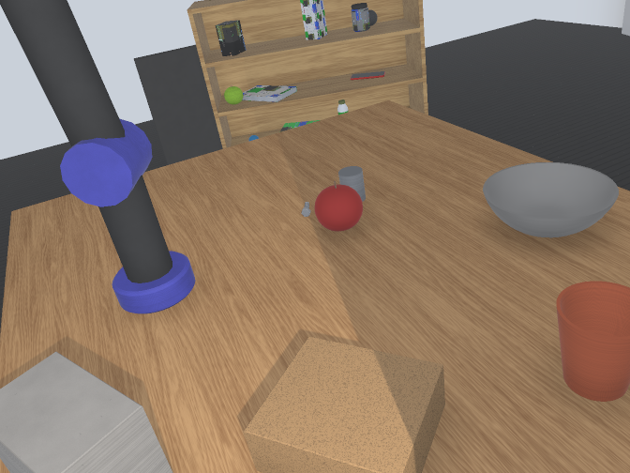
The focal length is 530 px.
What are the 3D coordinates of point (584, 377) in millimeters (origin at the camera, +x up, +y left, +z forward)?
(-120, -230, 446)

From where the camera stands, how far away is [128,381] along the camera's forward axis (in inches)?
22.67

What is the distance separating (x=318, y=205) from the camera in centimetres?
75.4

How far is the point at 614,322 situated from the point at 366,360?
0.226 metres

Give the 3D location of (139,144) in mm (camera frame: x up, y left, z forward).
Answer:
(105, 201, 624)

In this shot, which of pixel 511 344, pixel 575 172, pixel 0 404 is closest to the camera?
pixel 0 404

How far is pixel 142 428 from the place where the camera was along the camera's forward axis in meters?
0.415

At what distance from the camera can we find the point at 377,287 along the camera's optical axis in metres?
0.647

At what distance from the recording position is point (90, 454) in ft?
1.259

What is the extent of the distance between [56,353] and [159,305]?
191 millimetres

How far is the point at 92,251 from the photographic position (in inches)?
33.28

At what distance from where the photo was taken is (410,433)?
0.400m

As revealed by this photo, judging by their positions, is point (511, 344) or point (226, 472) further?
point (511, 344)

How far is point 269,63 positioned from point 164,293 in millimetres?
1957

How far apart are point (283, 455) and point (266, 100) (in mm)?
2014

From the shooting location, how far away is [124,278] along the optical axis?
27.21 inches

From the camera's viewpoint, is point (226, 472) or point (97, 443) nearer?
point (97, 443)
